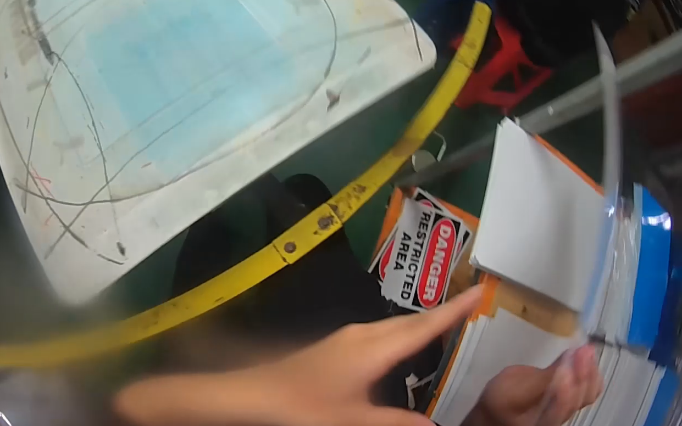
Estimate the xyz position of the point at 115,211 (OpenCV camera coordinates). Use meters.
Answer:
(-0.246, -0.003, 0.311)

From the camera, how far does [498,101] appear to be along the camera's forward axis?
1332 mm

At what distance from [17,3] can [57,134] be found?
0.333m

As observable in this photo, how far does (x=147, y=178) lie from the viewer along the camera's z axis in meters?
0.324

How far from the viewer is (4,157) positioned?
0.274 m

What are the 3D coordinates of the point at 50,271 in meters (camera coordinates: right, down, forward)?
(-0.333, 0.069, 0.280)

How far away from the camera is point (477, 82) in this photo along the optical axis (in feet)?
4.076

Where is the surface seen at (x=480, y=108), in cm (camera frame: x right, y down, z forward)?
(63.9, -46.1, 137.3)

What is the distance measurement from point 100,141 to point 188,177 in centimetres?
12.6

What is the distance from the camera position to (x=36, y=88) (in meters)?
0.291

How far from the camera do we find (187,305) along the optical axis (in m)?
0.457

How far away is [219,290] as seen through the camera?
18.65 inches

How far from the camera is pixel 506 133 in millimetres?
525

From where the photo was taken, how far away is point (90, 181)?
306 millimetres
